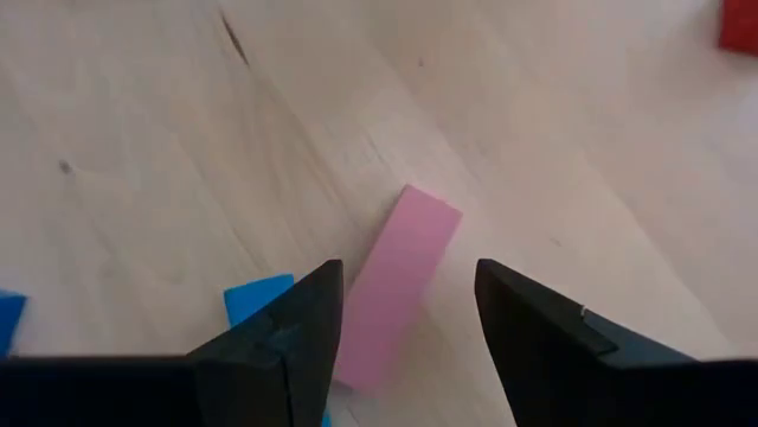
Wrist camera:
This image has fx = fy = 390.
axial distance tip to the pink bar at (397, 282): 3.0 cm
